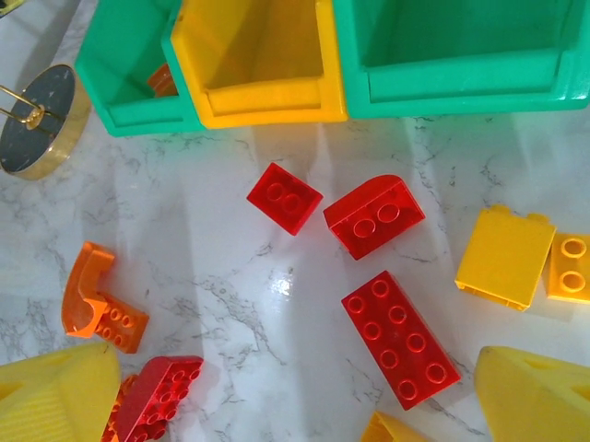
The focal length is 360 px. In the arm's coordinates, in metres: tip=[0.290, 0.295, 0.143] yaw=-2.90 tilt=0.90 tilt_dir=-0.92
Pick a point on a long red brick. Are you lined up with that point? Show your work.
Long red brick: pixel (401, 341)
Spot straight below the gripper: (394, 364)
Offset right in the image ≈ 0.005 m
Offset up in the image ≈ 0.011 m
Image right, in the arm's axes = (cos(yaw), sin(yaw)) = (cos(-2.90), sin(-2.90)) = (-0.971, -0.239)
Image up, in the arm's axes = (-sin(yaw), cos(yaw)) = (0.239, -0.971)
Move = offset right × image right + offset up × image up = 0.005 × (-0.971, -0.239) + 0.011 × (0.239, -0.971) = (-0.002, -0.012) m
New position = tip + move = (0.290, 0.295) + (-0.002, -0.012) = (0.288, 0.283) m
Length of the move = √((-0.002)² + (-0.012)²) = 0.012 m
Lined up (within 0.02 m)? 0.012 < 0.02, so yes
